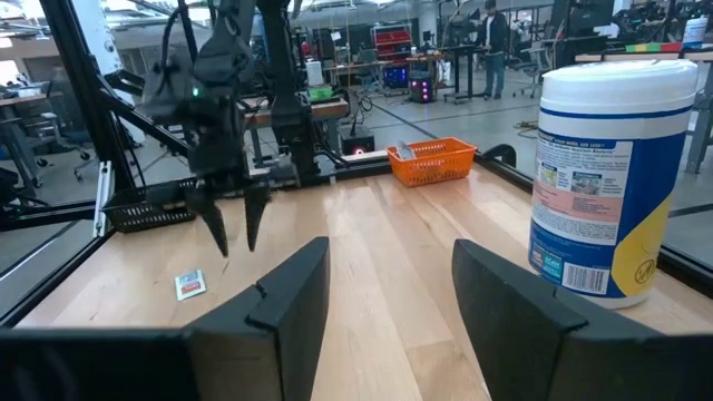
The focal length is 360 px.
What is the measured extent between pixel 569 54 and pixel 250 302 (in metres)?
3.461

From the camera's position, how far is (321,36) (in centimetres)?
400.0

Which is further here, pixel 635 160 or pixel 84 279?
pixel 84 279

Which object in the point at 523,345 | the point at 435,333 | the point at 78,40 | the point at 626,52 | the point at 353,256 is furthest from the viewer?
the point at 626,52

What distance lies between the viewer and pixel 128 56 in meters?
4.819

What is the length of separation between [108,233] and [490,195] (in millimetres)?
653

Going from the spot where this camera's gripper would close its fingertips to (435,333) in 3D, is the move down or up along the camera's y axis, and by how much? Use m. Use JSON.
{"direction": "down", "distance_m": 0.100}

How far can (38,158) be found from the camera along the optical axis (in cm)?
354.8

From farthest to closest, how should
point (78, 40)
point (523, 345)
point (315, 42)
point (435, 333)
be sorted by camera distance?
point (315, 42) > point (78, 40) > point (435, 333) > point (523, 345)

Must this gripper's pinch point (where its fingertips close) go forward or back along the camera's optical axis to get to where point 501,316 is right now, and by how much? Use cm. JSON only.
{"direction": "back", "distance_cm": 3.3}

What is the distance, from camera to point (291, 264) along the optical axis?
0.279ft

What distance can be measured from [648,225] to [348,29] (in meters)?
4.493

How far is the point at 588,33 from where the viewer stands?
9.441 ft

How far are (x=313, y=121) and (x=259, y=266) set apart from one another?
13.58 inches

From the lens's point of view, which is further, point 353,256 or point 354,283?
point 353,256

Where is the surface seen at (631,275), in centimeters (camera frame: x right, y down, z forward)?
(24.4, 6.6, 31.9)

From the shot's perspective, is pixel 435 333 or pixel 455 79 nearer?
pixel 435 333

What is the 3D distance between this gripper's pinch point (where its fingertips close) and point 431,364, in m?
0.223

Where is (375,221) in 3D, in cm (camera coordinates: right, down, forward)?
(3.0, 3.0, 56.0)

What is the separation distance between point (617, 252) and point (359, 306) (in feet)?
0.789

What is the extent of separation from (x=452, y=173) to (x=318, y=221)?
0.902 ft

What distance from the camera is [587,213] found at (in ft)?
1.013

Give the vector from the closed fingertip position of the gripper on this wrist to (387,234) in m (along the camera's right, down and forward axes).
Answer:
(0.032, 0.028, 0.403)

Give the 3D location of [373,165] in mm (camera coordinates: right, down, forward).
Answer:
(36, -77, 769)

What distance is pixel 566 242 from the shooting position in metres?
0.331

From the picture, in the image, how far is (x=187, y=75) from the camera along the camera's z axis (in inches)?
15.65

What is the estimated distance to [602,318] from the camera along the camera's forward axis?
62 mm
